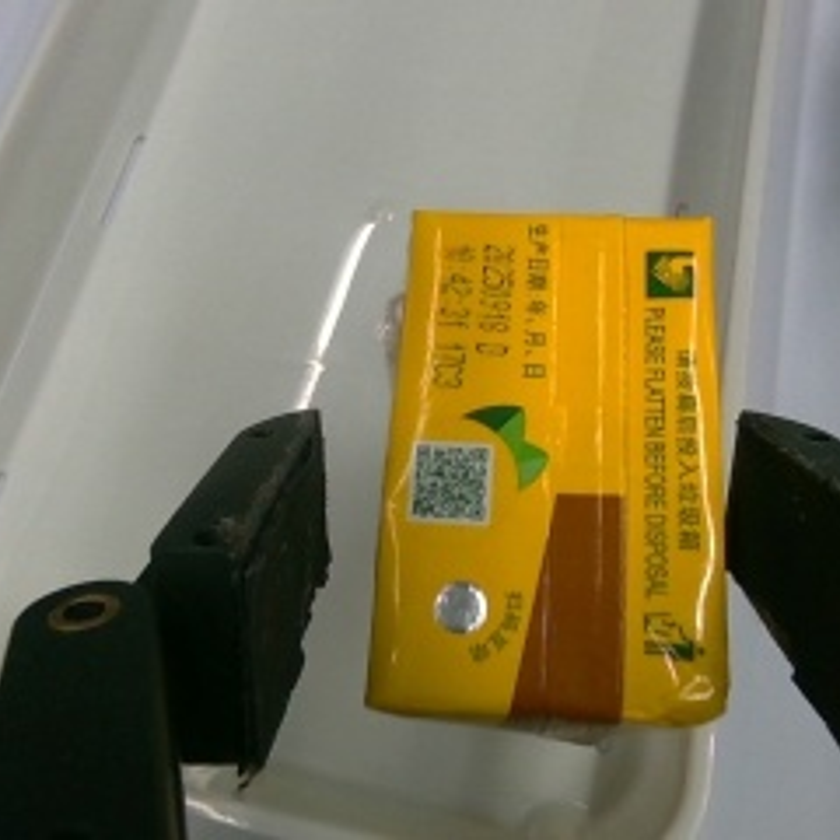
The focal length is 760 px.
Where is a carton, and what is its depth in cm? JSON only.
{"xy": [544, 488], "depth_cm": 9.2}
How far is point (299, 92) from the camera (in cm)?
24.6
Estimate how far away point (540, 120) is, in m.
0.235
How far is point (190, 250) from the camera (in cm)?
23.1
